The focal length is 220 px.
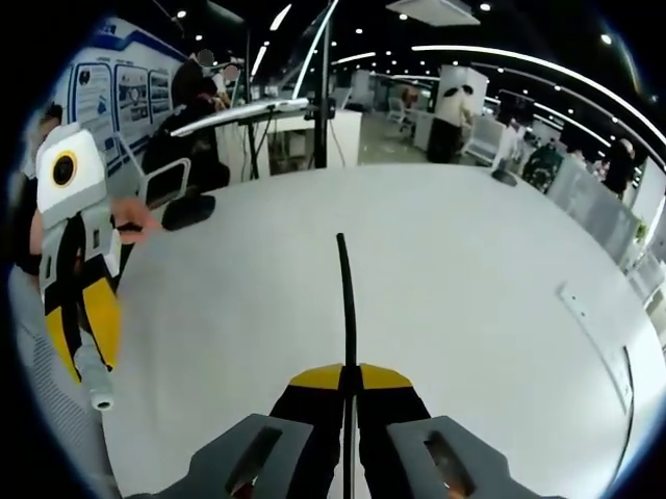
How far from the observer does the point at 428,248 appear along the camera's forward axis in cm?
26.0

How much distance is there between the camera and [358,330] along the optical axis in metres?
0.176

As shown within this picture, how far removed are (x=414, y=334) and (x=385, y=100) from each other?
18.872ft

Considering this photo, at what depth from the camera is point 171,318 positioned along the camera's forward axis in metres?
0.163

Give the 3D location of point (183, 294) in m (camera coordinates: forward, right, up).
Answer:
(0.186, -0.166, -0.037)

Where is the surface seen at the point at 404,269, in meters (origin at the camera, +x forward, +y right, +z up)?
(0.231, 0.067, -0.012)

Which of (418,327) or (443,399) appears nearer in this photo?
(443,399)

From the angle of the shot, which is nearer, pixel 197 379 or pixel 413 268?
pixel 197 379

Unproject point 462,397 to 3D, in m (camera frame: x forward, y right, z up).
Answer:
(0.129, 0.094, -0.109)

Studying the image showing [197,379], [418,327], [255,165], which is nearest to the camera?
[197,379]

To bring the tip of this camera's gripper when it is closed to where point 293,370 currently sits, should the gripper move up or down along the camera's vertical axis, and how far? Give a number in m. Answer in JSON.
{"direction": "down", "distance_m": 0.021}

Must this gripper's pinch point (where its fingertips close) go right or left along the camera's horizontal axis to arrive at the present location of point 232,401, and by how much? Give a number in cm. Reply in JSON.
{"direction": "left", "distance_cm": 8.4}

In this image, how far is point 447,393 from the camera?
5.23 inches

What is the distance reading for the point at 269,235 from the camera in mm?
264

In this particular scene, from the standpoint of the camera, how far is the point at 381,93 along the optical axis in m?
4.163

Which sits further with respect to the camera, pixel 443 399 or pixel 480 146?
pixel 480 146

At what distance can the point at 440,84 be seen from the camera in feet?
12.240

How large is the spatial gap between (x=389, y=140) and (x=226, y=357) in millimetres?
4516

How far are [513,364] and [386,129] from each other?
16.946 ft

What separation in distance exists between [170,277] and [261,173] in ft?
4.981

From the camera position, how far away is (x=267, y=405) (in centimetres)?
12.4

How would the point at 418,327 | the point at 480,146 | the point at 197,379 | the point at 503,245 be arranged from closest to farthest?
the point at 197,379, the point at 418,327, the point at 503,245, the point at 480,146

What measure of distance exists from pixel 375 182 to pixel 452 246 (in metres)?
0.202

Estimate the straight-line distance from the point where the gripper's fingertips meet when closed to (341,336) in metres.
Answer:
0.046

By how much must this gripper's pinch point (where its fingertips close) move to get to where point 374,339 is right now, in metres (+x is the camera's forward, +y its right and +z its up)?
(0.045, 0.022, -0.004)

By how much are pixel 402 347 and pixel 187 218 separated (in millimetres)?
332

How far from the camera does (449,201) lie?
36.9 centimetres
